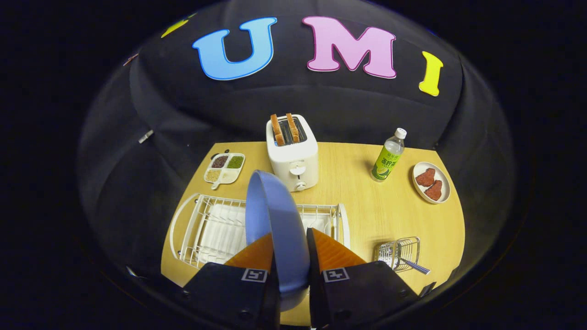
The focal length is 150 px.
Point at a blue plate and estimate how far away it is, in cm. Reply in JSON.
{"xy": [275, 215], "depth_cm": 9.8}
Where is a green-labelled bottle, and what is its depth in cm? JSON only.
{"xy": [389, 156], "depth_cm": 36.2}
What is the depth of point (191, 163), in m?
0.79
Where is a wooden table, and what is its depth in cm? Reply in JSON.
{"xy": [367, 206], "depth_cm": 38.6}
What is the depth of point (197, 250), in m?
0.30
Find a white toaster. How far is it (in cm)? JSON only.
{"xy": [293, 160], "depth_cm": 33.9}
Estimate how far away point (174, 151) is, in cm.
65.7
